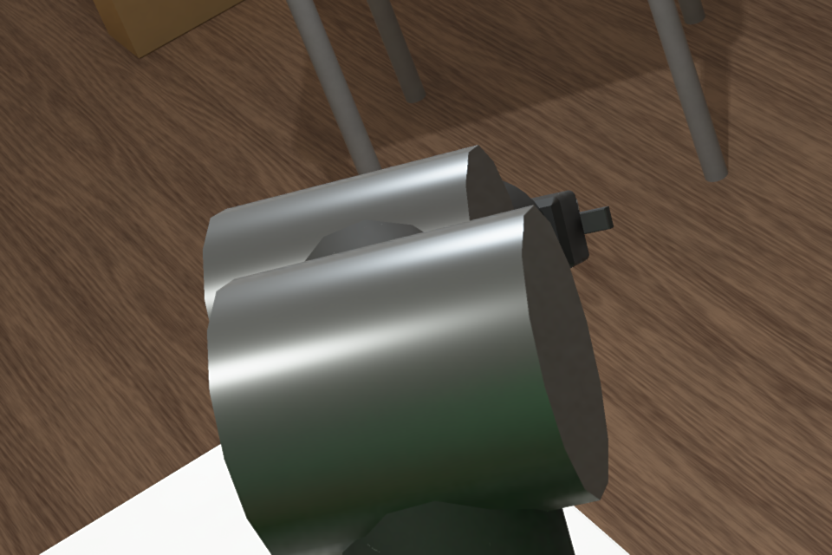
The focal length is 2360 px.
farther from lens, the point at (37, 59) or the point at (501, 536):
the point at (37, 59)
farther from lens, the point at (242, 75) or the point at (800, 529):
the point at (242, 75)
farther from lens, the point at (774, 135) or the point at (242, 323):
the point at (774, 135)
measured depth of the point at (336, 146):
3.1 m
distance from the point at (800, 529) to the point at (242, 323):
1.6 m
